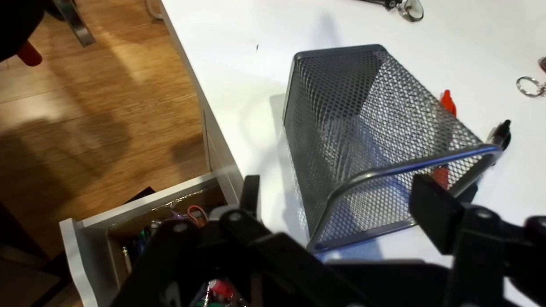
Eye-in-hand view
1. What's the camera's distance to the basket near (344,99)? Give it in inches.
Approximately 8.7 inches.
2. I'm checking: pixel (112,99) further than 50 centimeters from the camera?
yes
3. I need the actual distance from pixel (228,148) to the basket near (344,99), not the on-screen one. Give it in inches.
4.0 inches or so.
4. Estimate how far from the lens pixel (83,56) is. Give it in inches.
About 48.2 inches.
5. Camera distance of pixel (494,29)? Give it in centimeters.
Close to 36.2 centimeters.
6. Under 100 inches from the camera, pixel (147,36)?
yes
